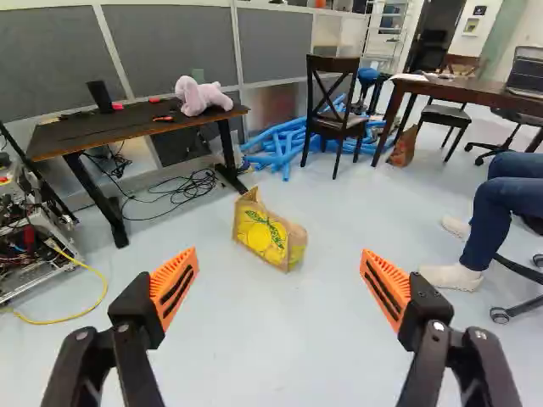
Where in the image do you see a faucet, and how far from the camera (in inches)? No faucet visible
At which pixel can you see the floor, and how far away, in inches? column 280, row 338, 34.9 inches
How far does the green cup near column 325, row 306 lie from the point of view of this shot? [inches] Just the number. Not visible
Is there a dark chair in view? Yes
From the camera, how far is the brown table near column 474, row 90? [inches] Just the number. 45.6
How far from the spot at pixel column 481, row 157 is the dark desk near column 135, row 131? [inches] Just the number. 118.9
